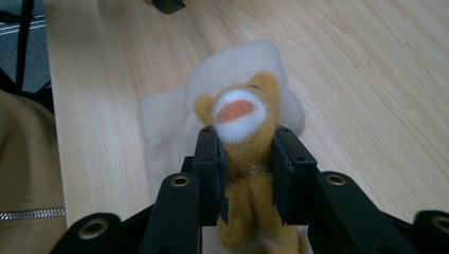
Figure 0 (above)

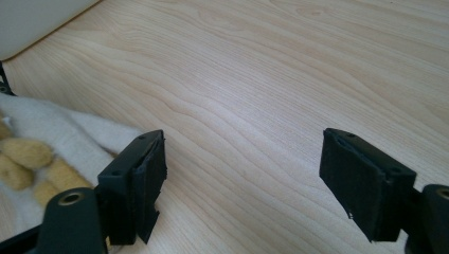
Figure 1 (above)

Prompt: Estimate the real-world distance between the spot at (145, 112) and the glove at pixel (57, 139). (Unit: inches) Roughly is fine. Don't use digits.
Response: Three inches

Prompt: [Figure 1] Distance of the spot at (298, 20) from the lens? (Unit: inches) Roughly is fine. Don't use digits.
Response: Ten inches

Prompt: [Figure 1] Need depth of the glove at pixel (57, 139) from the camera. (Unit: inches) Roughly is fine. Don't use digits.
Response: Seven inches

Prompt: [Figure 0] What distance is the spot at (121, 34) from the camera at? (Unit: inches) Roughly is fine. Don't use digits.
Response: Eleven inches

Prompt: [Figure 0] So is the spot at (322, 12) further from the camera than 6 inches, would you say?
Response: Yes

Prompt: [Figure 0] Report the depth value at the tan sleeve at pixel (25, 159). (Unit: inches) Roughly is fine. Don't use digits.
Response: Nine inches

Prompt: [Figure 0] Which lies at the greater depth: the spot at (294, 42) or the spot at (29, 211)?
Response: The spot at (294, 42)

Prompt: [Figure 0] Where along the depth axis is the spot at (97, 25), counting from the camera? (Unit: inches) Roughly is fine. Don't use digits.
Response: Eleven inches

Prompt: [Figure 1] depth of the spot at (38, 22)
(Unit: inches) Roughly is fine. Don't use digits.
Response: Thirteen inches

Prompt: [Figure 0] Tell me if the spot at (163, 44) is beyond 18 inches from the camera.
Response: No

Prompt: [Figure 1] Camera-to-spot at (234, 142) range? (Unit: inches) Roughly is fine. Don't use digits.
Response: Eight inches

